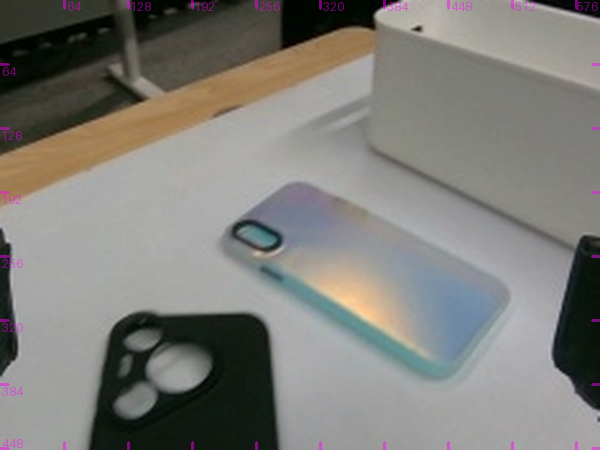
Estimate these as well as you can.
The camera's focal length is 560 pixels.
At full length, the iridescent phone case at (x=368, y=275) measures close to 14.2 cm.
